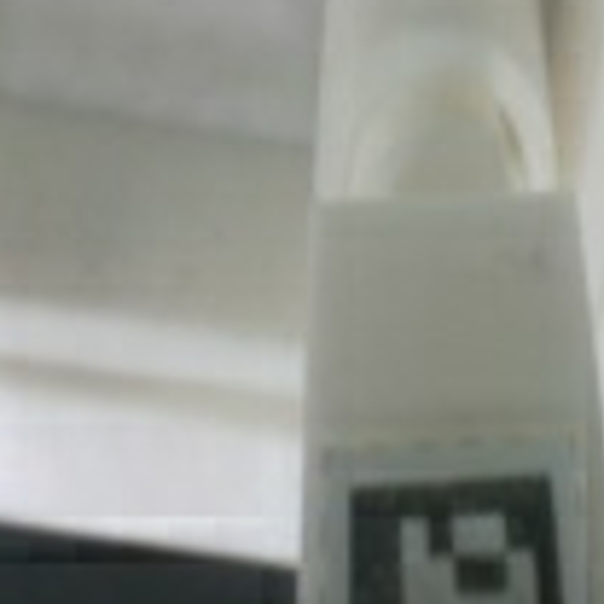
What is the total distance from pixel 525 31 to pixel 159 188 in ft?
0.196

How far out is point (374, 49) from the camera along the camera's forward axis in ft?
0.383

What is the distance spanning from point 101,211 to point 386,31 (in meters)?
0.051

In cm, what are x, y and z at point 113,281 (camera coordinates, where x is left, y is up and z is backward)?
(2.8, 0.2, -14.0)

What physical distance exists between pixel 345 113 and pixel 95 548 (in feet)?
0.373

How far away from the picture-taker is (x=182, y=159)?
0.151 meters

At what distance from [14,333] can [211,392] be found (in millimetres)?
29

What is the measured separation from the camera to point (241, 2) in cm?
14.4

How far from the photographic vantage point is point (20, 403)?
0.145 metres

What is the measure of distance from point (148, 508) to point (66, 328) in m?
0.024

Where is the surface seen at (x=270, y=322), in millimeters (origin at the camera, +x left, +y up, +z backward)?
(5, -2, -140)

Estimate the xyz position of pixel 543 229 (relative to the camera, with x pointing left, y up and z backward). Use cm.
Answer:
(-2.3, 0.4, -8.4)

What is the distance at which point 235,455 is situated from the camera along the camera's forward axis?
14.8cm

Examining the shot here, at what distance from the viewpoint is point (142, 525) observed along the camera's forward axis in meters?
0.156

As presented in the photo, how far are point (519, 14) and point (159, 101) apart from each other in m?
0.061

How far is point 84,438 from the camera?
14.8 cm

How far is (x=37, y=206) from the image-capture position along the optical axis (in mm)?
145

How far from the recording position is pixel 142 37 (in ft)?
0.485
